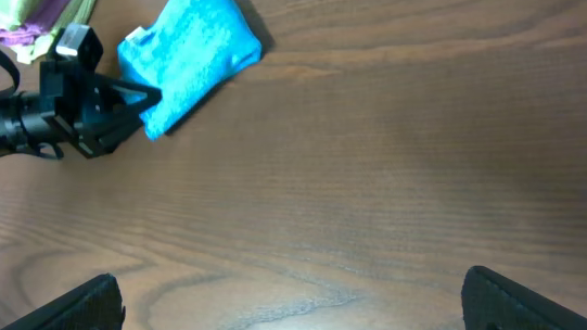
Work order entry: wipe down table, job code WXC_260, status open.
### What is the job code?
The job code is WXC_260.

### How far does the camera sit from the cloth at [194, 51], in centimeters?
~34.7 centimeters

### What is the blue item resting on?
On the brown surface.

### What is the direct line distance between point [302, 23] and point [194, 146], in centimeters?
~15.9 centimeters

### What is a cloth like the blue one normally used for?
It is normally used for wiping or cleaning things.

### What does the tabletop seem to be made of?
Wood, or something with a wood-grain look.

